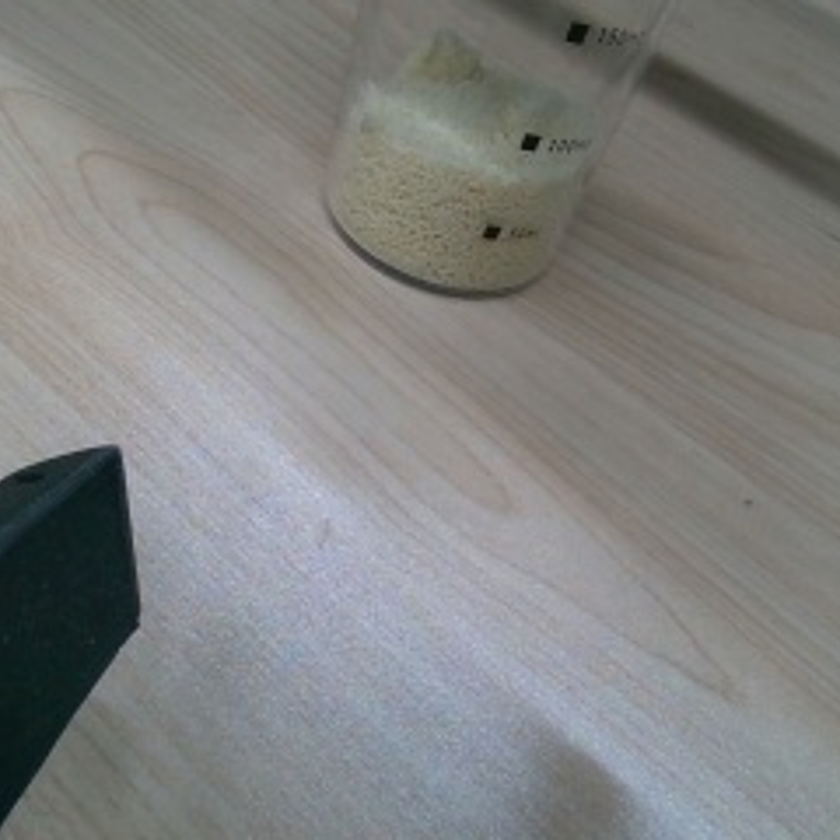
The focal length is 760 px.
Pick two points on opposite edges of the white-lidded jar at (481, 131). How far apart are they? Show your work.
True size ≈ 5.4 cm
Edges: (345, 107), (599, 153)
Size in the image = sqrt((599 - 345)^2 + (153 - 107)^2) = 258 px
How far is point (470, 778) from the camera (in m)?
0.107
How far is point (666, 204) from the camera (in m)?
0.229
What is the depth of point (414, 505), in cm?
13.4
